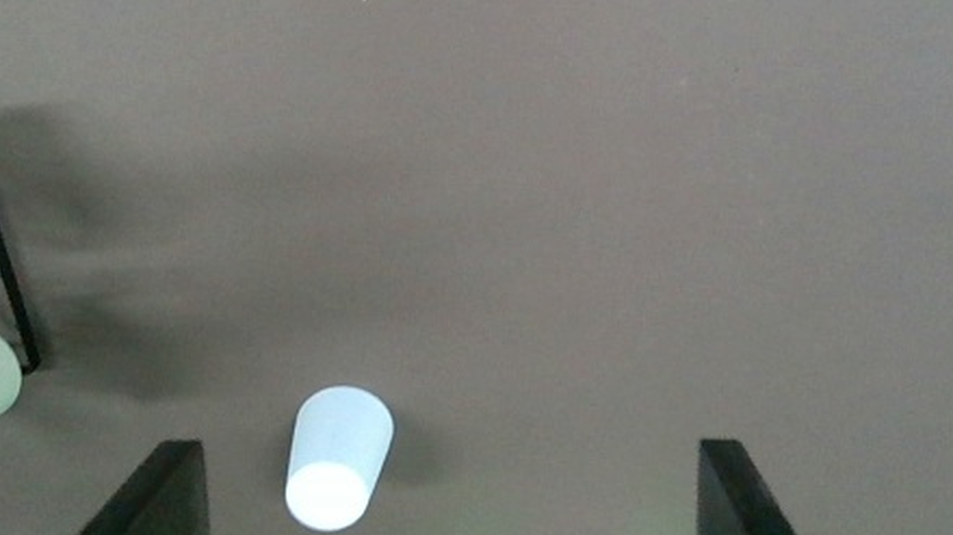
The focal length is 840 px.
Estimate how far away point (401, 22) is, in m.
0.558
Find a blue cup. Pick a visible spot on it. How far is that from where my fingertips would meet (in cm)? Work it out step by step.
Where the fingertips would meet: pixel (435, 479), depth ≈ 16.4 cm
Blue cup: pixel (336, 455), depth ≈ 58.1 cm
Ahead = object depth - fingertip depth = 58.1 - 16.4 = 41.7 cm
Right of the fingertips ≈ -9.6 cm
Down from the fingertips ≈ 13.6 cm
Straight-line distance = √(ahead² + right² + down²) = √(41.7² + (-9.6)² + 13.6²) = 44.9 cm
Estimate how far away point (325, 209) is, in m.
0.599
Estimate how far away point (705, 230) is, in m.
0.613
